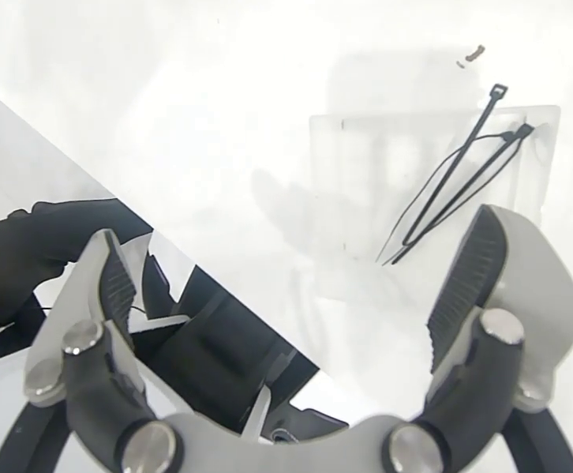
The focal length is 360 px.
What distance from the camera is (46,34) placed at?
0.820 feet

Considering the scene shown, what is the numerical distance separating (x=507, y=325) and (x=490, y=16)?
0.462ft

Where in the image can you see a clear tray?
(338, 148)

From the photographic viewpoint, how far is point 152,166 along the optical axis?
253 mm

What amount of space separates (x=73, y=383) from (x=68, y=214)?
0.81 meters

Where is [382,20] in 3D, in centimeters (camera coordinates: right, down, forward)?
(4.7, -10.6, 16.1)

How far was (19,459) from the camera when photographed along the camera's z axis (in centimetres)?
7.4

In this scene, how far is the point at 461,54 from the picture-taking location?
154 millimetres

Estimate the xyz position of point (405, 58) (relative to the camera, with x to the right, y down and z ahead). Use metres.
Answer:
(0.058, -0.088, 0.163)

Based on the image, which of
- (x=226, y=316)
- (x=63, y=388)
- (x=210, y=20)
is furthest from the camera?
(x=226, y=316)

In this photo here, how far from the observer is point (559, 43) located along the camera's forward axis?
0.14m

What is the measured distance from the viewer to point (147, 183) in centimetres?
26.1

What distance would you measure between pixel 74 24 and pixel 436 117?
9.94 inches

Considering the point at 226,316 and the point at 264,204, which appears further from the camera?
the point at 226,316

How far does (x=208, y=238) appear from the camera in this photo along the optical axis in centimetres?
25.5

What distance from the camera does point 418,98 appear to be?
0.17 metres

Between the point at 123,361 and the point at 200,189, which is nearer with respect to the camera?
the point at 123,361

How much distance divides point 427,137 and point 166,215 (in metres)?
0.19
